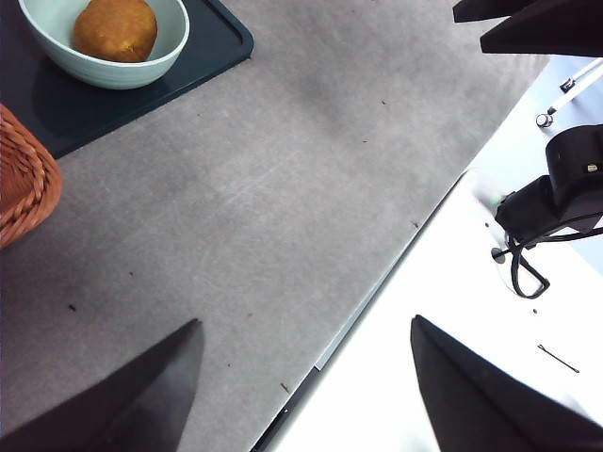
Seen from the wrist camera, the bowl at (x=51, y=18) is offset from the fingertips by 21 cm left.
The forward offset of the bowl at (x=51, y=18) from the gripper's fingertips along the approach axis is 28 cm.
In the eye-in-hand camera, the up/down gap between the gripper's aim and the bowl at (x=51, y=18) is 11 cm up.
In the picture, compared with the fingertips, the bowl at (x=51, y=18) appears higher.
